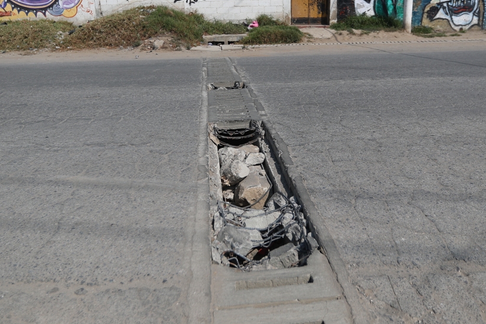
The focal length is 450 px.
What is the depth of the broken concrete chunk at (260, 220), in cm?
343.0
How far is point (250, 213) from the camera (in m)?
3.52
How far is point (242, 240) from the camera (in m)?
3.12
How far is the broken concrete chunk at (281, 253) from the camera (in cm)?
291.2
